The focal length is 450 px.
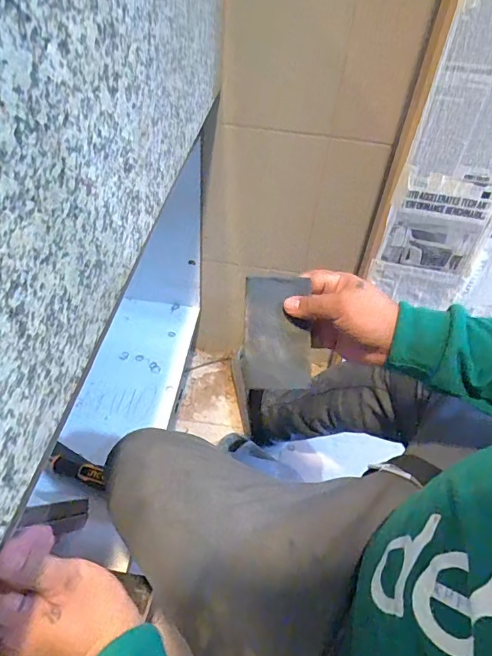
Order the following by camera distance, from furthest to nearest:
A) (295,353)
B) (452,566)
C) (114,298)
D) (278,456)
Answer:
(278,456) > (295,353) > (114,298) > (452,566)

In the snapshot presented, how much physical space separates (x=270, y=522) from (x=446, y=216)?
1.821 feet

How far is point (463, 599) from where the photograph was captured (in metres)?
0.24

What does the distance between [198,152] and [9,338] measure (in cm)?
67.6

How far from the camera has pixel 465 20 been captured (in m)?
0.54

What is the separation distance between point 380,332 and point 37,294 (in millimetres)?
297

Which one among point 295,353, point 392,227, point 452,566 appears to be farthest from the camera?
point 392,227

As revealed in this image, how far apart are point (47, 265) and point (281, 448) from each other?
810 mm

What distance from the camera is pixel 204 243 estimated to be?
38.00 inches

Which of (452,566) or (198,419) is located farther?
(198,419)

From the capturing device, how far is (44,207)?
0.706 ft

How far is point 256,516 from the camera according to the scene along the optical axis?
419 mm

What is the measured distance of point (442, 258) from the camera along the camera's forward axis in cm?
77.1

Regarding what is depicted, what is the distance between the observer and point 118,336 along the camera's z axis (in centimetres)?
96.8

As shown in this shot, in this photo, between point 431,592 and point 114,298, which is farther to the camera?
point 114,298

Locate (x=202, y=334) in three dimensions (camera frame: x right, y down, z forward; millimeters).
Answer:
(-110, 18, 1141)

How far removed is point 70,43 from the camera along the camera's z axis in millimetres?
219

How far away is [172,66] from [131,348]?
0.63 metres

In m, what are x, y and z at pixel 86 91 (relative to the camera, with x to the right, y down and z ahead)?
(-0.087, -0.129, 0.243)

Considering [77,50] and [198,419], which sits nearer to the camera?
[77,50]

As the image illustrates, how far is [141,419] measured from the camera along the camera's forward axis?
843mm

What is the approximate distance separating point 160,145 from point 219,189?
480 mm

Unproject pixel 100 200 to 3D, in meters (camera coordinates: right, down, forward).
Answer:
(-0.093, -0.081, 0.285)
